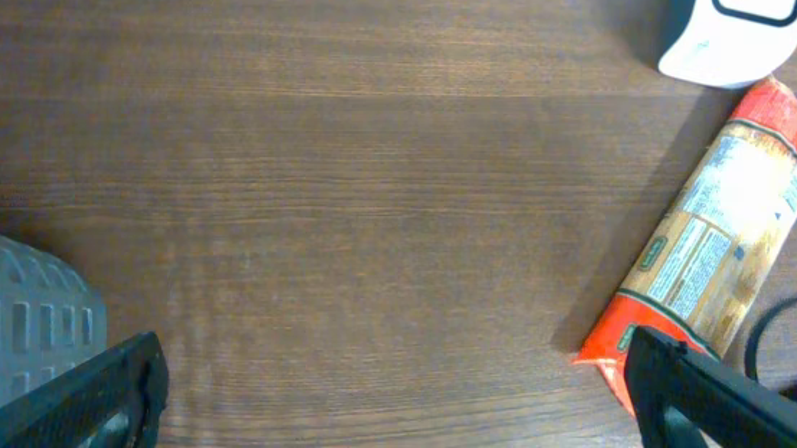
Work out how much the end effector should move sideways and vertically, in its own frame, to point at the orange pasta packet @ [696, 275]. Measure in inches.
Right 8.9 in, down 5.6 in.
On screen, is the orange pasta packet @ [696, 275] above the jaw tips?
Yes.
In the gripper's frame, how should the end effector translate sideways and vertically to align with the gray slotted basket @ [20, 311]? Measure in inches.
Left 7.4 in, down 3.3 in.
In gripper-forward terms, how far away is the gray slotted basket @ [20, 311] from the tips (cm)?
10.9 cm.
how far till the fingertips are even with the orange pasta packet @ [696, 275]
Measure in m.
0.218 m.
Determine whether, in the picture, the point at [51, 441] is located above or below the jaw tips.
Below.
